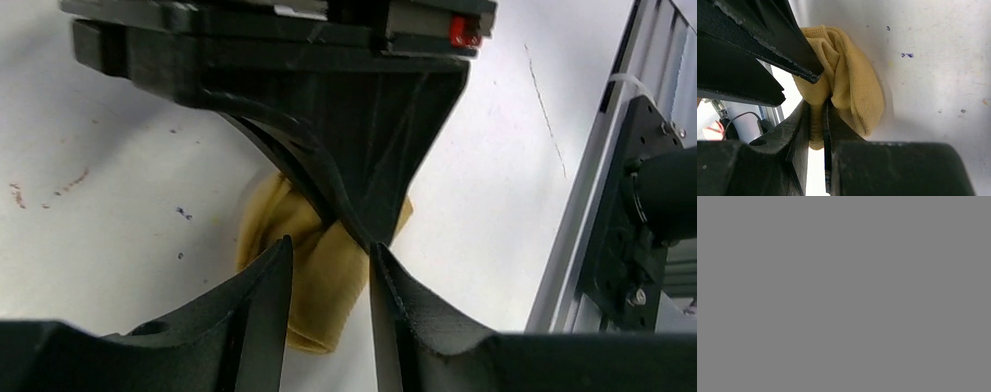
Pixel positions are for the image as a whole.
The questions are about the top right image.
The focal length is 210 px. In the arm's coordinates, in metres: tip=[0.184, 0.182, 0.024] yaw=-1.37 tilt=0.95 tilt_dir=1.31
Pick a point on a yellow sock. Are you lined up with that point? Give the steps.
Yellow sock: at (855, 83)
Spot straight below the gripper: (835, 95)
Offset right in the image ≈ 0.034 m
Offset up in the image ≈ 0.033 m
Image right, in the arm's axes = (cos(yaw), sin(yaw)) = (cos(-1.37), sin(-1.37)) = (0.199, -0.980)
Image up, in the arm's axes = (-sin(yaw), cos(yaw)) = (0.980, 0.199)
Move = offset right × image right + offset up × image up = 0.034 × (0.199, -0.980) + 0.033 × (0.980, 0.199) = (0.039, -0.027) m
Target = tip + move = (0.184, 0.182) + (0.039, -0.027) = (0.223, 0.155) m
Length of the move = √(0.039² + (-0.027)²) = 0.047 m
Lined up (within 0.02 m)? 0.047 ≥ 0.02, so no
